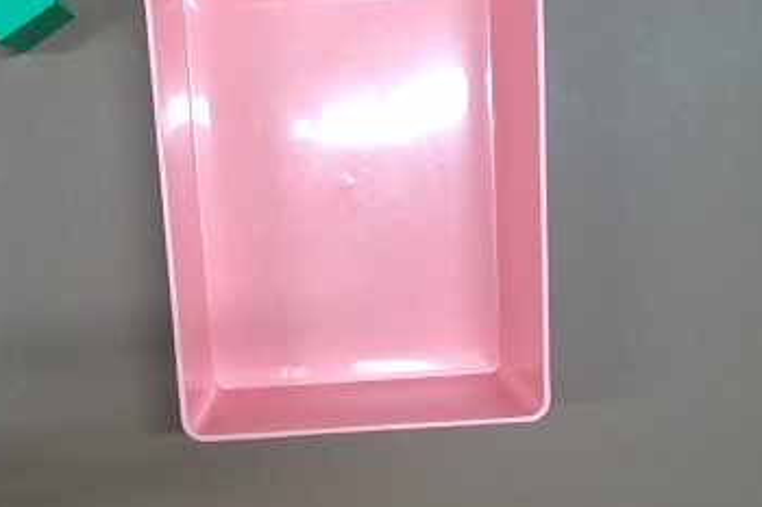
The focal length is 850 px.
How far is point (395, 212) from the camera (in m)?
0.62
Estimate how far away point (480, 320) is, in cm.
63.5
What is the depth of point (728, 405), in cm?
64.2
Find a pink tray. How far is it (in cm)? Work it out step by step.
Pixel: (347, 62)
Endpoints: (162, 187), (542, 159)
Size in the image = √((542 - 162)² + (187 - 159)²) = 381 px
True size ≈ 24.6 cm
Depth = focal length × true size / size in the image = 850 × 24.6 / 381 = 54.9 cm
